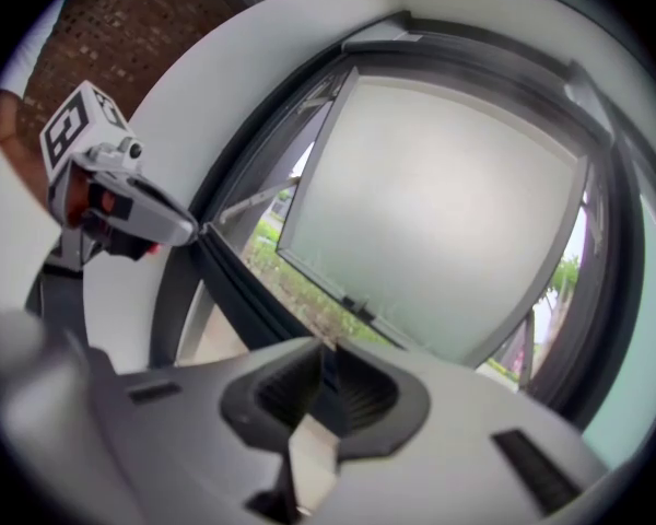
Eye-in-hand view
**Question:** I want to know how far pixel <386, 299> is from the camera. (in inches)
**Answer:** 19.2in

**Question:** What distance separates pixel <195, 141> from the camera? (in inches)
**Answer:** 11.1in

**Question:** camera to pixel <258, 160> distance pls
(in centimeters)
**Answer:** 38.8cm

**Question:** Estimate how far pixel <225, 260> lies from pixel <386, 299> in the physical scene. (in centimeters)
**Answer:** 45.2cm

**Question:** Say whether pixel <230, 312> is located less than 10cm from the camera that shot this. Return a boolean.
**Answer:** false

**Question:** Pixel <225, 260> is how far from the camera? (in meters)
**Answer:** 0.329m

